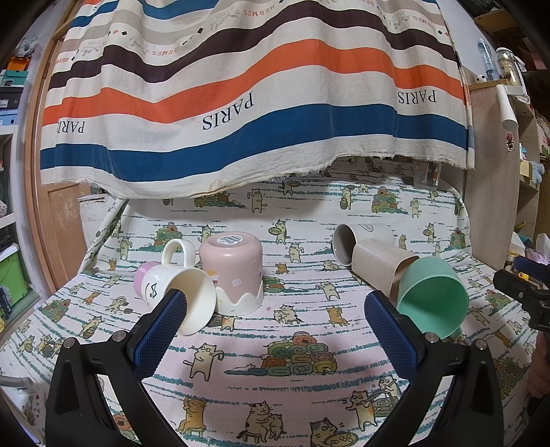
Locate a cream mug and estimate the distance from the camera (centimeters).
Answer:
(200, 301), 25.1 centimeters

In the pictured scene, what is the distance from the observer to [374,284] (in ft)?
0.988

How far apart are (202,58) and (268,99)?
0.654ft

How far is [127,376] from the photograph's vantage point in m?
0.042

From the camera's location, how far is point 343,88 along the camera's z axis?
0.344 meters

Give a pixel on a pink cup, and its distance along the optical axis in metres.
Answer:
(234, 272), 0.240 metres

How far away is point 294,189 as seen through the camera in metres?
0.436

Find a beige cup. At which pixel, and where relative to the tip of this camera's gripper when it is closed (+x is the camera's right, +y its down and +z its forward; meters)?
(378, 272), offset (0.162, 0.031, 0.164)

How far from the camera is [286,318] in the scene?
10.01 inches

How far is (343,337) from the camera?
21.5 cm

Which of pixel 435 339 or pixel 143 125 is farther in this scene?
pixel 143 125

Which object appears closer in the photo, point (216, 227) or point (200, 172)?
point (200, 172)

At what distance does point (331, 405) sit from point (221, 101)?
496 mm

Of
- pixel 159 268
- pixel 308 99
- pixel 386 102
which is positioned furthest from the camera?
pixel 386 102

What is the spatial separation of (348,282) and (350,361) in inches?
6.66

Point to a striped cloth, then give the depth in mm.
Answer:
[258, 103], 314 mm

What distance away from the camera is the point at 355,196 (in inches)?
17.49

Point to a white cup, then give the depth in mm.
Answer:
(360, 236), 360 mm

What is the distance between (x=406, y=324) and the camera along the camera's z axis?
2.79 inches

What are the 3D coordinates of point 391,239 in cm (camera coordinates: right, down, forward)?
(23.6, 1.9, 38.1)

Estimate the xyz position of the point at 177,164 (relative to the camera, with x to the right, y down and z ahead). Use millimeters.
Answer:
(-184, -125, 361)

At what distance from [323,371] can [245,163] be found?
31.0 centimetres
